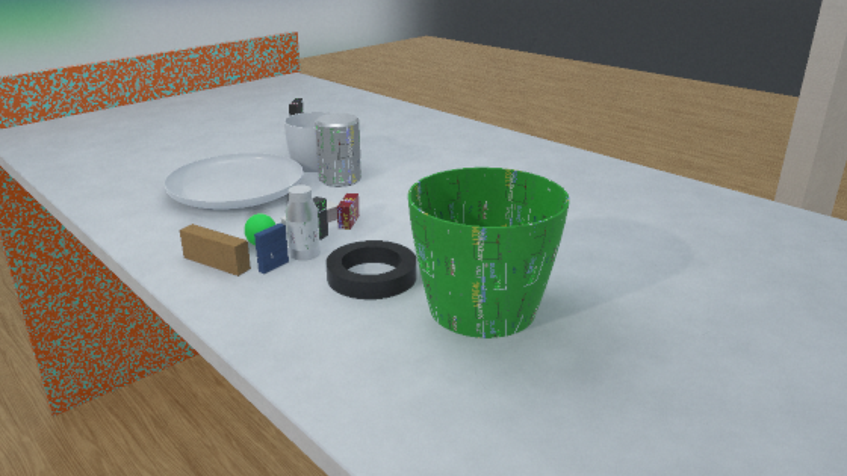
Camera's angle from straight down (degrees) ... 64
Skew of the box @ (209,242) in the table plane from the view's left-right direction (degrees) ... 30
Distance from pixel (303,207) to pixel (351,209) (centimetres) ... 12
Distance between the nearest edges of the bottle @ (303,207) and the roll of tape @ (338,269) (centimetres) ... 4
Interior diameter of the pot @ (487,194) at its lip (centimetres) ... 17
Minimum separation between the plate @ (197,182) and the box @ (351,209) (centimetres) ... 11
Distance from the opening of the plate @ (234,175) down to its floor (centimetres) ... 2
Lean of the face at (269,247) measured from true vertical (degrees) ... 0
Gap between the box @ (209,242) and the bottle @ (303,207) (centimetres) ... 6
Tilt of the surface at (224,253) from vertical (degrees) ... 1
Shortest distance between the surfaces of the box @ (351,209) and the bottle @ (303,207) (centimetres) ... 7
